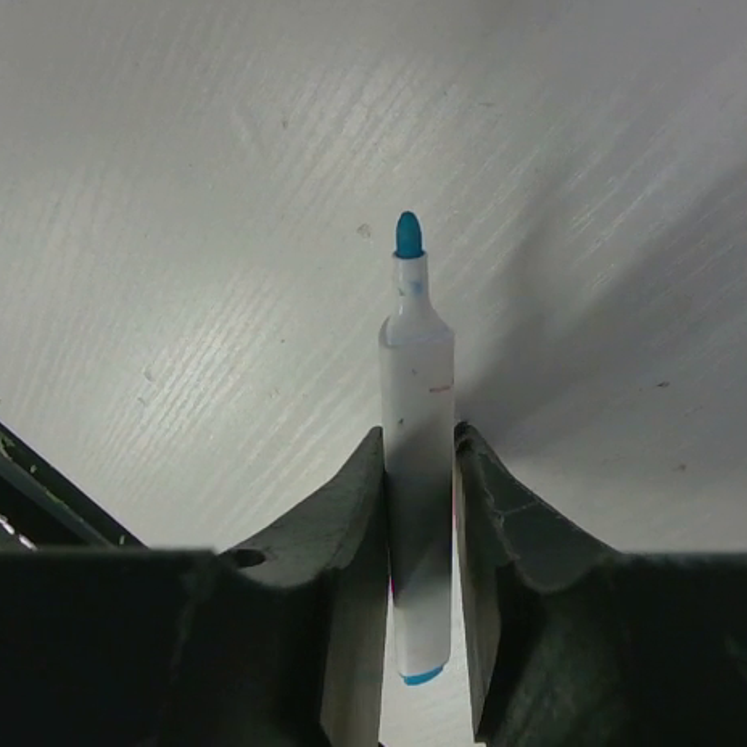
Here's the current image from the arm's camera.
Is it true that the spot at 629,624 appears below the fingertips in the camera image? yes
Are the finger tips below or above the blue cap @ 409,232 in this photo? below
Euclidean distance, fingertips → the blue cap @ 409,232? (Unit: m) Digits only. 0.064
